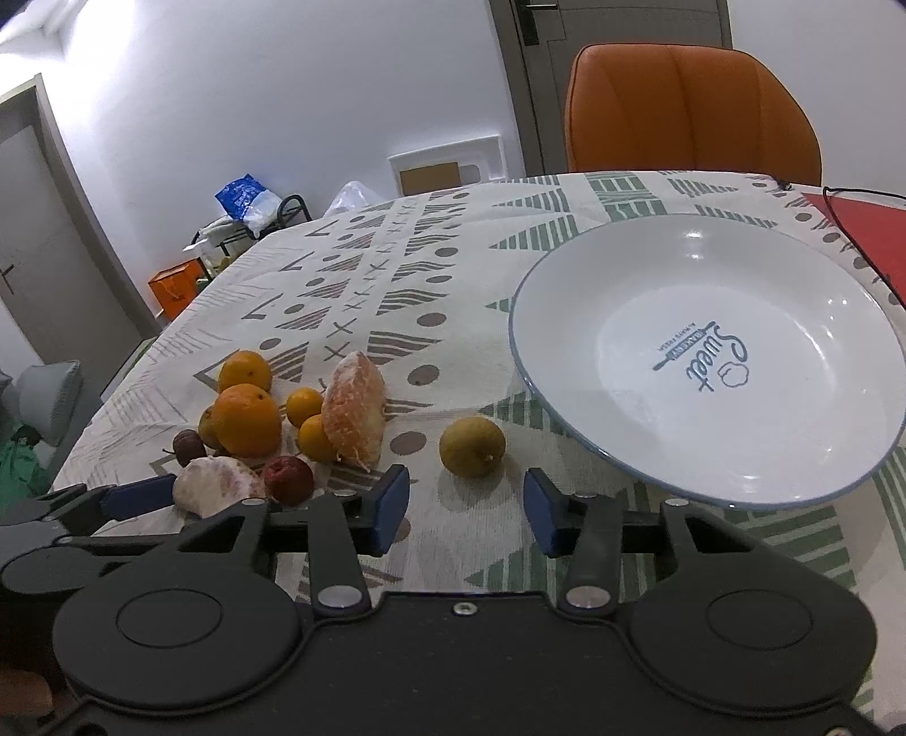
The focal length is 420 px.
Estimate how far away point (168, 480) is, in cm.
19.8
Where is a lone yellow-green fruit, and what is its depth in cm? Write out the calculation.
Location: (471, 446)
Endpoints: (439, 453), (506, 443)
Span in the image = √((506 − 439)² + (453 − 443)²) = 68 px
Actual span ≈ 2.9 cm
Depth = focal length × actual span / span in the image = 420 × 2.9 / 68 = 17.9 cm
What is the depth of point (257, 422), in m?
0.21
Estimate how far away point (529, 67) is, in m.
1.22
